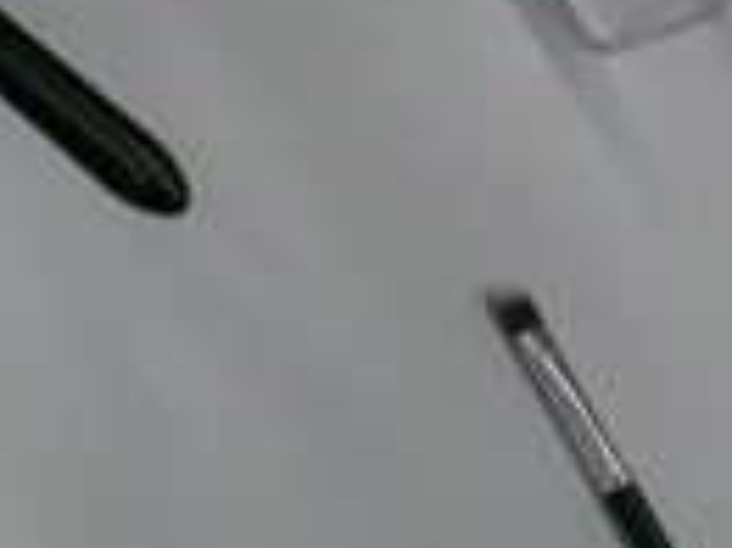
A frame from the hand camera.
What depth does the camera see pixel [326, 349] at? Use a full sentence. The z-distance from the camera to pixel [326, 349] is 0.271 m.
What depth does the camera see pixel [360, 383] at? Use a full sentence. The z-distance from the camera to pixel [360, 383] is 0.271 m.
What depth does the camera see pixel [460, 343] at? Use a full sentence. The z-distance from the camera to pixel [460, 343] is 0.287 m.
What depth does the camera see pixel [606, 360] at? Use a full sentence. The z-distance from the camera to pixel [606, 360] is 0.303 m.
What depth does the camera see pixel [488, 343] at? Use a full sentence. The z-distance from the camera to pixel [488, 343] is 0.291 m.
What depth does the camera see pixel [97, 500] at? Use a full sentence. The z-distance from the camera to pixel [97, 500] is 0.234 m.
